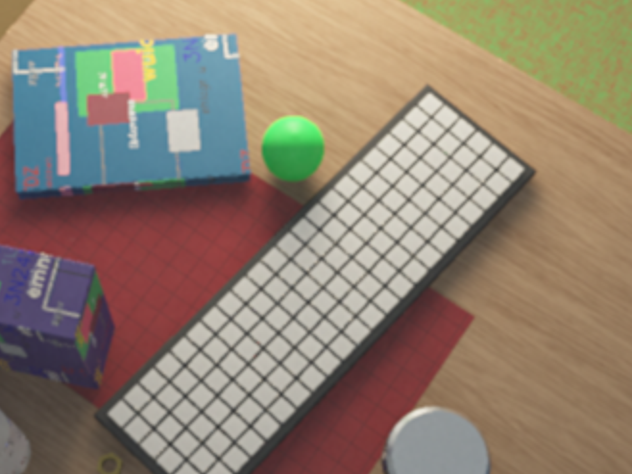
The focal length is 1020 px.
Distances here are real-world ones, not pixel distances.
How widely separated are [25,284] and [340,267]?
293 millimetres

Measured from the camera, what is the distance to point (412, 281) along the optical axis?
35.66 inches

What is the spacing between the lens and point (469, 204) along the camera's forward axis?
3.067 ft

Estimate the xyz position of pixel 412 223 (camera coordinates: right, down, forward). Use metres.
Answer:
(0.084, -0.011, 0.923)

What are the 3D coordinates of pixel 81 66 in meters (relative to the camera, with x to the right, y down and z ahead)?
(-0.218, -0.159, 0.954)

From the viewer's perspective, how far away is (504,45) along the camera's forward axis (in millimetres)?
1810

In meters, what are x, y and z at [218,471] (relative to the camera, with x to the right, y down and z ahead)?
(-0.080, 0.192, 0.826)

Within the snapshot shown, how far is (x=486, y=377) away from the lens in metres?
0.89

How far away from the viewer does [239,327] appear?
0.88 metres

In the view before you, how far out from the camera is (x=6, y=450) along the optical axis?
0.75 meters

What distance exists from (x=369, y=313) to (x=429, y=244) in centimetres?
8.5

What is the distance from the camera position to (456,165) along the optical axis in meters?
0.95

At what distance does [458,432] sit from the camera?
0.84 metres

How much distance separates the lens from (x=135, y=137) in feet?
3.06
